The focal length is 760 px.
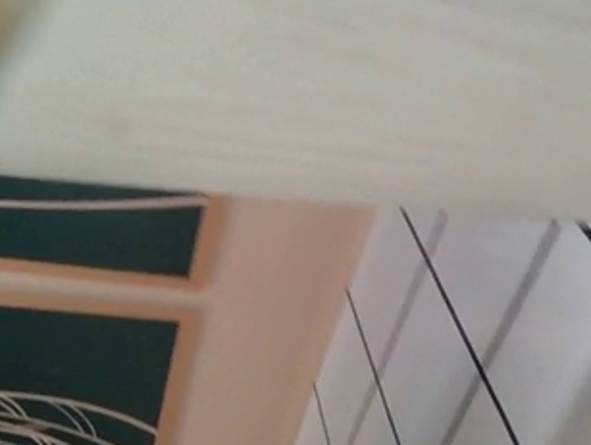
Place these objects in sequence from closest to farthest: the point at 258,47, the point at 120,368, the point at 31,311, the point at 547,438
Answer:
the point at 258,47 < the point at 547,438 < the point at 31,311 < the point at 120,368

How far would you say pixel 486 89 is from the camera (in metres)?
0.202

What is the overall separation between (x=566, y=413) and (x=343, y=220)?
1.042 ft

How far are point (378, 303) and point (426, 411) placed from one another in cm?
10.9

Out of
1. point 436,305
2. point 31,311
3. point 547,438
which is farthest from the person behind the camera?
point 31,311

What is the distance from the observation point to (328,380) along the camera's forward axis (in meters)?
0.602

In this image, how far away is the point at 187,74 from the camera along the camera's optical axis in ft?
0.615

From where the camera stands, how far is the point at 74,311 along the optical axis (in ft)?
2.012

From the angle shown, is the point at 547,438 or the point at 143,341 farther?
the point at 143,341

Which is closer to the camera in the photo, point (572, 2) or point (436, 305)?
point (572, 2)

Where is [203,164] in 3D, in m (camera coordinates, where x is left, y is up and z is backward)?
(0.025, 0.016, -0.222)

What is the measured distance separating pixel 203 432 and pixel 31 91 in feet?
1.849

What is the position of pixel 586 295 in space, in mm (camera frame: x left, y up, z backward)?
(-119, -30, -298)

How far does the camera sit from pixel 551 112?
0.213 metres

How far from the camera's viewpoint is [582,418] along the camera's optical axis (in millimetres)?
288

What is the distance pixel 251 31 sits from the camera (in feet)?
0.591

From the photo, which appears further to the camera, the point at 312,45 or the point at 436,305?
the point at 436,305

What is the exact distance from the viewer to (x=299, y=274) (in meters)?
0.621

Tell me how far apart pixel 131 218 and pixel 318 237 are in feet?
0.457

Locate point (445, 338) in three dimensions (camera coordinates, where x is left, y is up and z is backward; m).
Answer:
(-0.084, -0.064, -0.414)

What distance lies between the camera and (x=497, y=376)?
356mm

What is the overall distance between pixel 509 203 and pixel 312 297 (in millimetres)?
388

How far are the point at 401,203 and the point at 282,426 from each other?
0.489 metres
